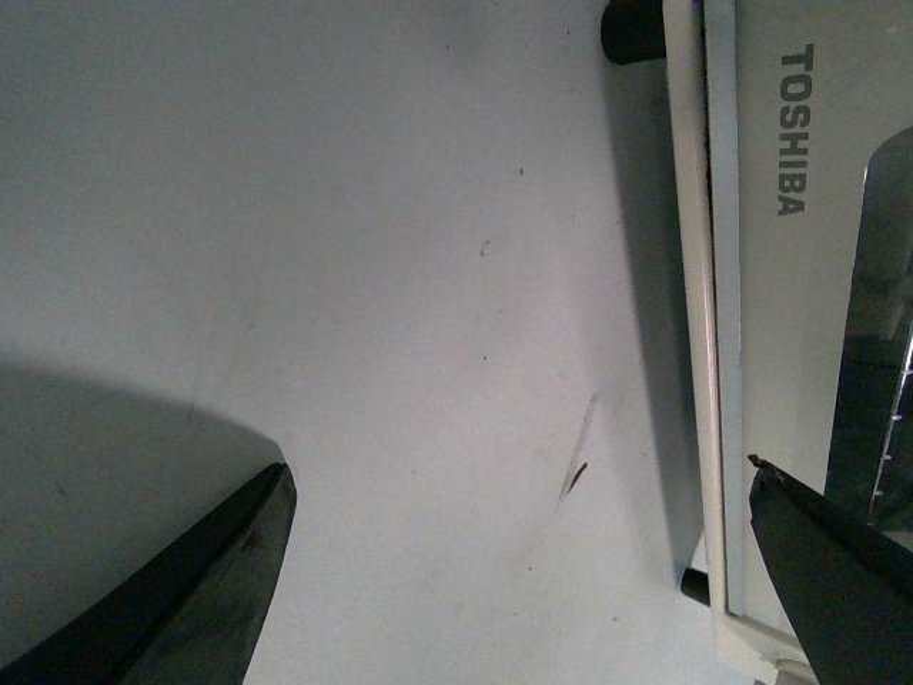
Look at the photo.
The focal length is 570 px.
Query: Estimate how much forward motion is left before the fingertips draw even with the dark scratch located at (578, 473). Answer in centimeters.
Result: 6.7 centimeters from the fingertips.
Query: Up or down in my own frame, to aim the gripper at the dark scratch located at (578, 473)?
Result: Go down.
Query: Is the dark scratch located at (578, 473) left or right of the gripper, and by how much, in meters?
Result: It's 0.032 meters right.
